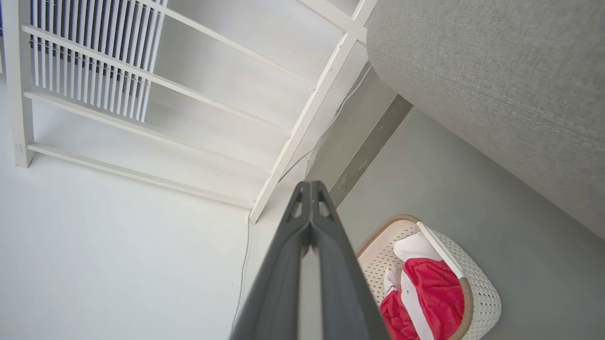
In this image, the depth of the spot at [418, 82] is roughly 11.1 inches.
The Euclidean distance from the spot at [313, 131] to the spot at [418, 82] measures 31.8 inches.
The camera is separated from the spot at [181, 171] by 37.6 inches.
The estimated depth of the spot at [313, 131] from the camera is 42.5 inches.
